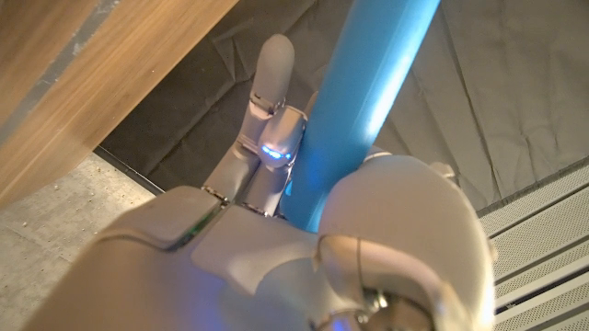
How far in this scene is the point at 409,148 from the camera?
0.521m

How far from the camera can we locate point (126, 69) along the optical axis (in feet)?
0.892

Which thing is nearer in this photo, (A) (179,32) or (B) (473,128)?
(A) (179,32)

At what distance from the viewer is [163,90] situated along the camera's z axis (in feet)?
1.393

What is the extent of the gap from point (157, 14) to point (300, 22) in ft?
0.843

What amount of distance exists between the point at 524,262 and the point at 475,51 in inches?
31.21

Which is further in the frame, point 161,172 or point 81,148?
point 161,172

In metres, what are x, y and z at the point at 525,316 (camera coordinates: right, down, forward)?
(0.929, 0.534, 0.807)

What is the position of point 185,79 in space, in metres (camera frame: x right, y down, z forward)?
(-0.217, -0.173, 0.419)

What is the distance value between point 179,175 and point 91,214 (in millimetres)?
178

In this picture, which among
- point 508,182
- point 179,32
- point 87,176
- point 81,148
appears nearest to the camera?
point 179,32

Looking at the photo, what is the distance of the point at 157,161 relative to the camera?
491mm

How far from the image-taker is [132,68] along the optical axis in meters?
0.283

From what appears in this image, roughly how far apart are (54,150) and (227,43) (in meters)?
0.320

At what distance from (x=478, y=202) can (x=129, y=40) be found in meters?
0.870

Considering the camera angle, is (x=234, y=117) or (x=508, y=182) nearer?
(x=234, y=117)

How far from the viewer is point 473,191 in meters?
0.597

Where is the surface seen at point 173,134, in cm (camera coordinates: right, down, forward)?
(-26.8, -7.6, 46.6)

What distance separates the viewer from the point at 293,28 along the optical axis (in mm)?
395

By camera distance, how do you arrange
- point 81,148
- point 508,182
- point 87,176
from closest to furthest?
point 81,148 → point 87,176 → point 508,182

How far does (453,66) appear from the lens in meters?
0.439

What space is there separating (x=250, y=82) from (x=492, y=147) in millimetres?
631

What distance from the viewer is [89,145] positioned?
0.404 metres
